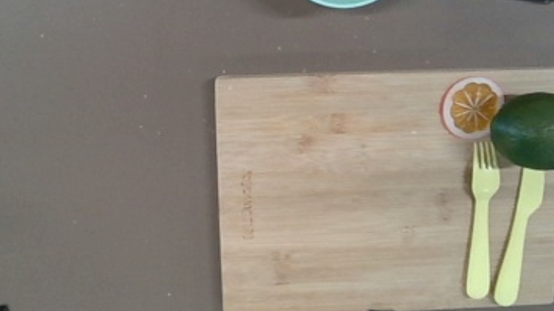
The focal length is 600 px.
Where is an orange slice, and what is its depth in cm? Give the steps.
Pixel: (470, 103)
Edges: (456, 134), (484, 78)
Span in the image = sqrt((484 - 456)^2 + (134 - 78)^2) = 63 px
Physical span: about 5.6 cm
Distance = focal length * physical span / span in the image = 600 * 5.6 / 63 = 53.3 cm
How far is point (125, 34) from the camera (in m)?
0.543
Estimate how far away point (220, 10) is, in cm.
54.0
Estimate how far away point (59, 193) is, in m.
0.575
